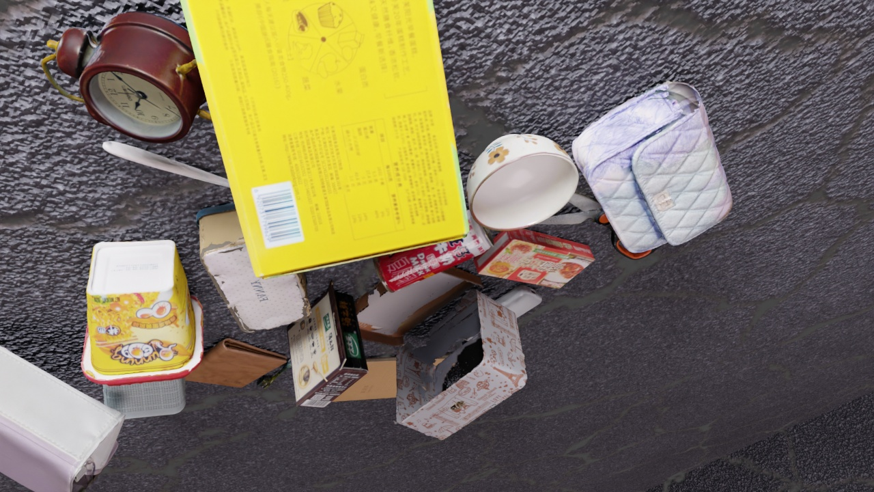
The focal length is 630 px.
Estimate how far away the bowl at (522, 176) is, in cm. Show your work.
Endpoints: (466, 182), (578, 182)
Actual size ~ 11.4 cm
Apparent size = 578 - 466 = 112 px
Depth = focal length * actual size / apparent size = 630 * 11.4 / 112 = 64.1 cm
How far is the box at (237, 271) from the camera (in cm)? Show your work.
Endpoints: (217, 205), (288, 325)
Actual size ~ 14.9 cm
Apparent size = sqrt((288 - 217)**2 + (325 - 205)**2) = 139 px
Depth = focal length * actual size / apparent size = 630 * 14.9 / 139 = 67.5 cm
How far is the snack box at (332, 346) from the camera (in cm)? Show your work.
Endpoints: (329, 284), (344, 391)
Actual size ~ 13.6 cm
Apparent size = sqrt((344 - 329)**2 + (391 - 284)**2) = 108 px
Depth = focal length * actual size / apparent size = 630 * 13.6 / 108 = 79.3 cm
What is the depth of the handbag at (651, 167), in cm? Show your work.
Endpoints: (623, 103), (697, 236)
Actual size ~ 16.6 cm
Apparent size = sqrt((697 - 623)**2 + (236 - 103)**2) = 152 px
Depth = focal length * actual size / apparent size = 630 * 16.6 / 152 = 68.8 cm
